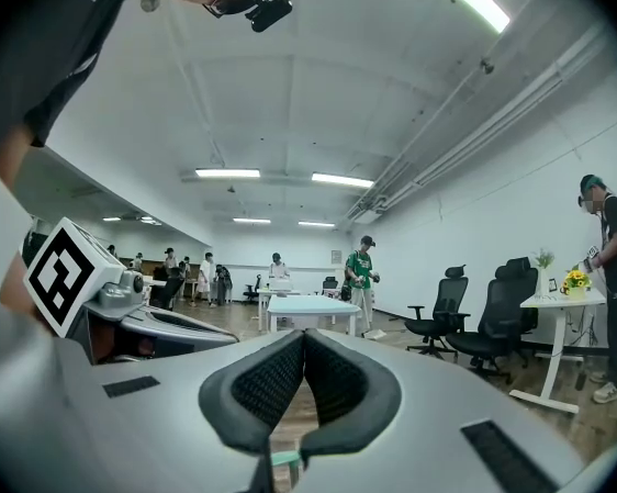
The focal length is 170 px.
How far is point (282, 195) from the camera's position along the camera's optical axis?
469.7 centimetres

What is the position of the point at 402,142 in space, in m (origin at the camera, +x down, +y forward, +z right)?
(-2.100, 2.768, 1.886)

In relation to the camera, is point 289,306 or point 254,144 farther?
point 254,144

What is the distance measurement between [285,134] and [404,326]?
4413mm

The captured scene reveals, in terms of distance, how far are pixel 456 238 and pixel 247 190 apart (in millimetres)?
4960

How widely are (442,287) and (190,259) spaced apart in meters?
6.852

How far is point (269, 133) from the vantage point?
2.743 m

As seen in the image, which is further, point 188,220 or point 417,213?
point 188,220

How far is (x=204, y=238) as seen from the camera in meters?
4.979

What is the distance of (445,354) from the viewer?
1.489m

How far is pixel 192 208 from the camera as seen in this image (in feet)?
13.859

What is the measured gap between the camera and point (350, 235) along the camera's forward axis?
6.384 m

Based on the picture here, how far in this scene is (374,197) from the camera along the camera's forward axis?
4.014m

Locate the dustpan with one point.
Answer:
(275,460)

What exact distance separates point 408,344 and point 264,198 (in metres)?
4.933

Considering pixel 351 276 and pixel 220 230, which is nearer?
pixel 351 276

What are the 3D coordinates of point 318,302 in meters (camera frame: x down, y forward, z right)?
(0.621, 1.781, 0.116)

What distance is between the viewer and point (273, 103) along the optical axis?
218.8 centimetres
